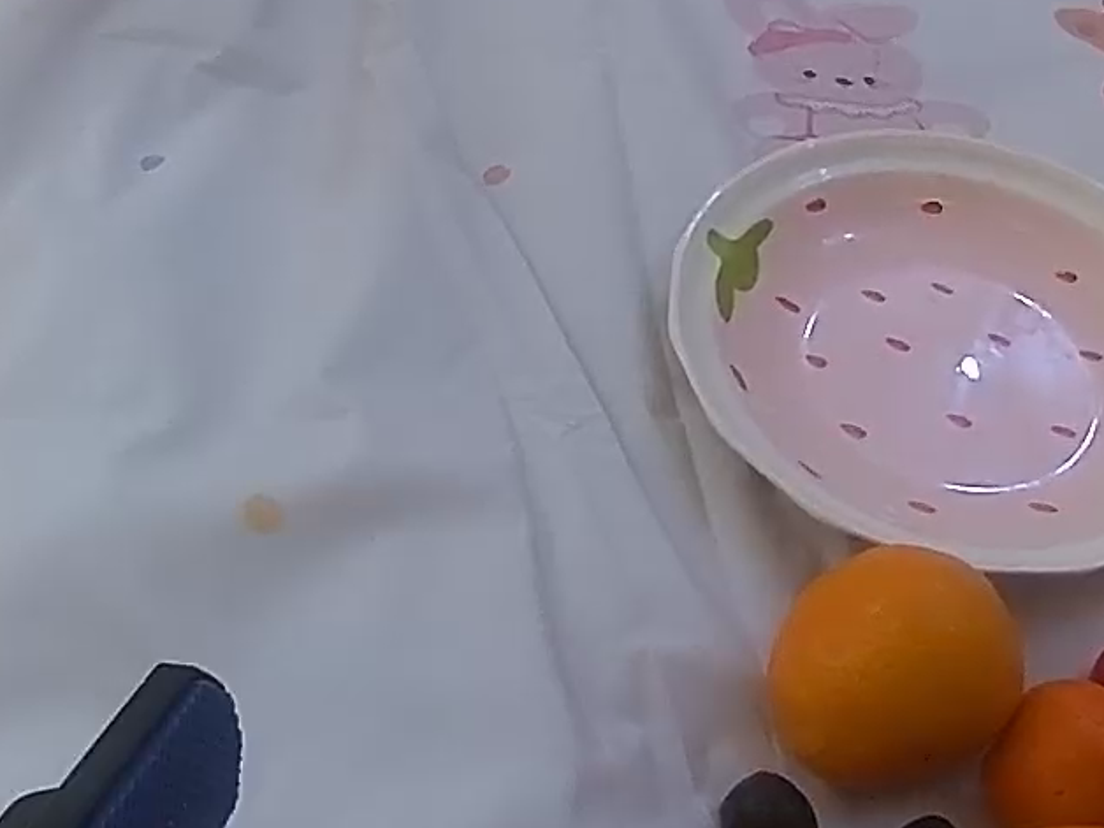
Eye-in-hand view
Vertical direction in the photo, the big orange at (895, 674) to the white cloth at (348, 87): up.
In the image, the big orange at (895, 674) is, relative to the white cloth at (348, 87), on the right.
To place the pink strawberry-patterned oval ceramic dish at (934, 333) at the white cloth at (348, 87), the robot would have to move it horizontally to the left in the image.
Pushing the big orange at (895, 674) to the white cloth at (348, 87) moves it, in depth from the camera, farther
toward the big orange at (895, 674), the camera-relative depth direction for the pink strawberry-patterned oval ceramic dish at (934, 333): closer
